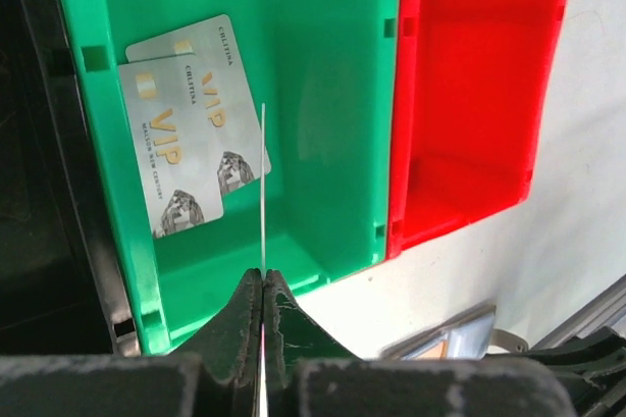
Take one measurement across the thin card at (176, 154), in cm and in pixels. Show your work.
Physical size ≈ 8.6 cm
Edges: (157, 60), (192, 226)
Size in pixels = √((192 - 157)² + (226 - 60)²) = 170 px
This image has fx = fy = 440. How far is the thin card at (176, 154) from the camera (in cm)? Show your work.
Distance from the camera = focal length · physical size / size in pixels = 440 · 8.6 / 170 = 22.3 cm
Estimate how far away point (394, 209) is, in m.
0.21
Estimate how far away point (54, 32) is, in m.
0.12
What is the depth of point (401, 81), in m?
0.18
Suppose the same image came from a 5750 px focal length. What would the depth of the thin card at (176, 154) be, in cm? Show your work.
Distance from the camera = focal length · physical size / size in pixels = 5750 · 8.6 / 170 = 290.9 cm
